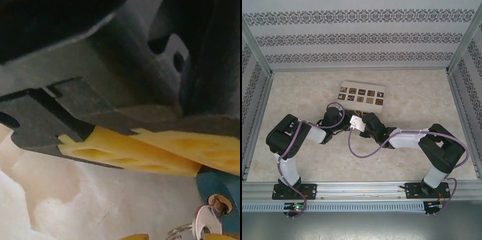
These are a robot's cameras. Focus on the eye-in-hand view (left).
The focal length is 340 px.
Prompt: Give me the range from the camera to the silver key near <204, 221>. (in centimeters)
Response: Looks like 10.2 cm.

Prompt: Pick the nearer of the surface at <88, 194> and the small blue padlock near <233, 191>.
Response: Pretty sure it's the small blue padlock near <233, 191>.

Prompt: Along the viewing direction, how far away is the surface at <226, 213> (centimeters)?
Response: About 10.5 cm.

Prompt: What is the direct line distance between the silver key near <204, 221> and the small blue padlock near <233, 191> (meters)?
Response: 0.013 m or so.

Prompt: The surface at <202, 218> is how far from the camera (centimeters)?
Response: Estimated at 10.2 cm.

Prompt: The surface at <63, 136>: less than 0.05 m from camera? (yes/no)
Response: No.

